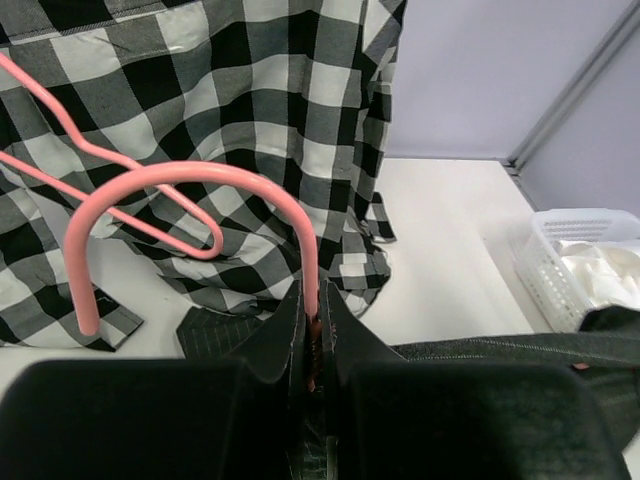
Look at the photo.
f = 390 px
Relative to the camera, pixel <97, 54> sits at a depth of 0.296 m.
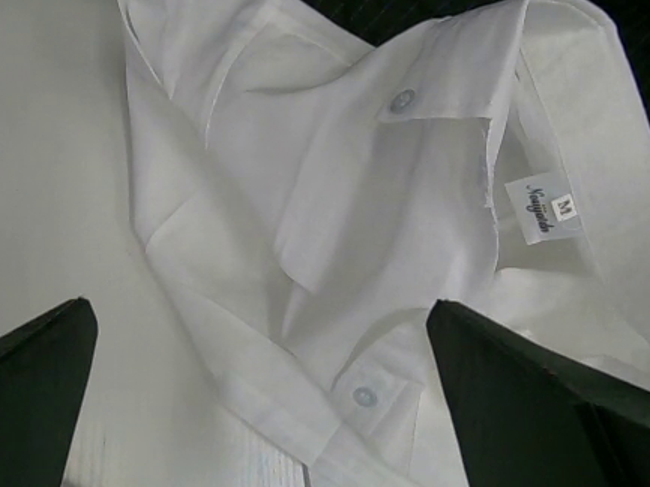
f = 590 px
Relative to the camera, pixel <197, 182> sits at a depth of 0.376 m.
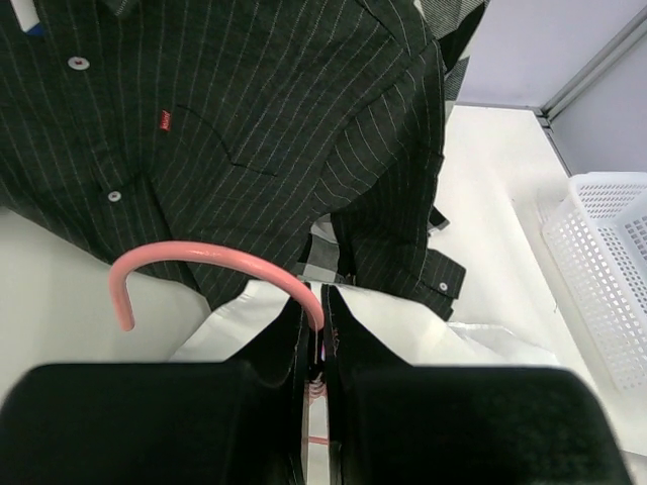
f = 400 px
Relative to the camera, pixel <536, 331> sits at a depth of 0.558 m.
